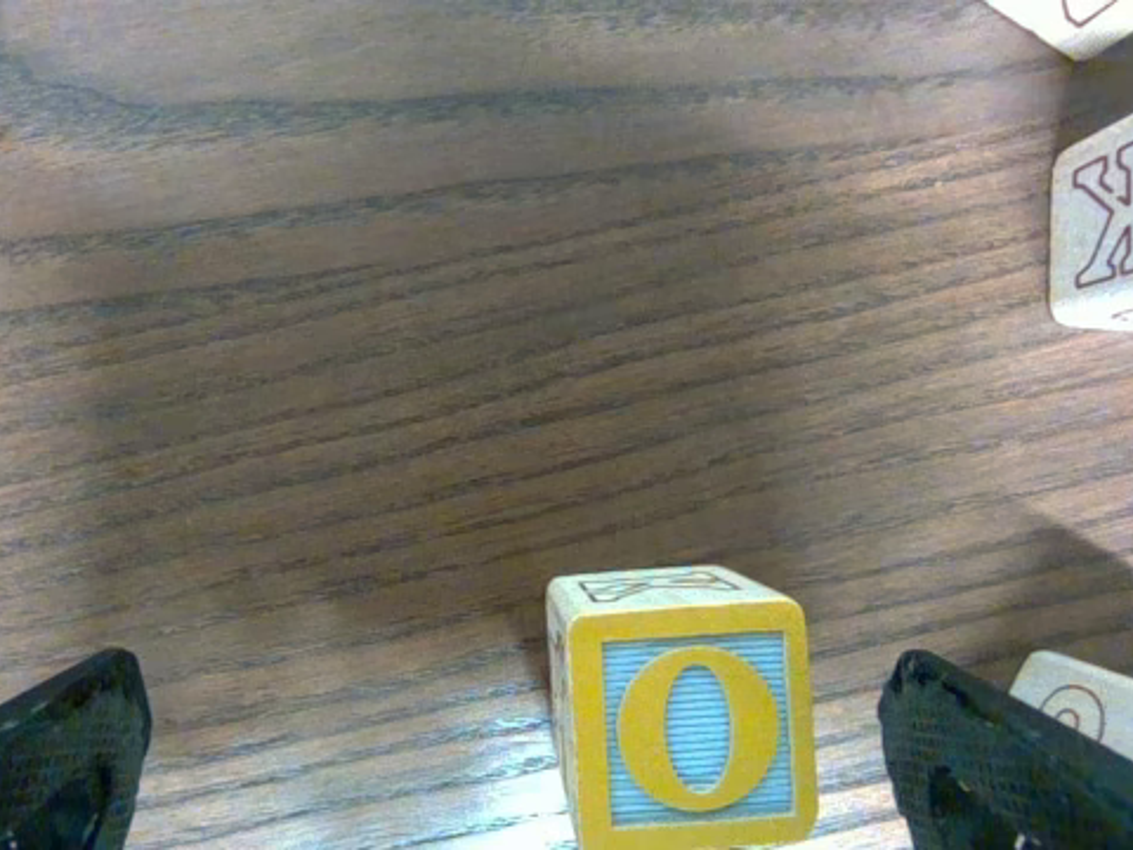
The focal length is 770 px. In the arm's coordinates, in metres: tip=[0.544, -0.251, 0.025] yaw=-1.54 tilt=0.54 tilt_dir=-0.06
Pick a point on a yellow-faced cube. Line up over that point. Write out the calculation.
Yellow-faced cube: pixel (678, 641)
Going straight down, the gripper lands at: (493, 653)
Gap right in the image ≈ 0.021 m
Gap up in the image ≈ 0.007 m
Image right, in the arm's axes = (cos(yaw), sin(yaw)) = (cos(-1.54), sin(-1.54)) = (0.031, -1.000)
Image up, in the arm's axes = (-sin(yaw), cos(yaw)) = (1.000, 0.031)
Move = gap right × image right + gap up × image up = 0.021 × (0.031, -1.000) + 0.007 × (1.000, 0.031) = (0.008, -0.021) m
Goal = tip + move = (0.544, -0.251) + (0.008, -0.021) = (0.552, -0.272) m
Distance to move = √(0.008² + (-0.021)²) = 0.022 m
Lined up before the move (within 0.02 m)? 0.022 ≥ 0.02, so no
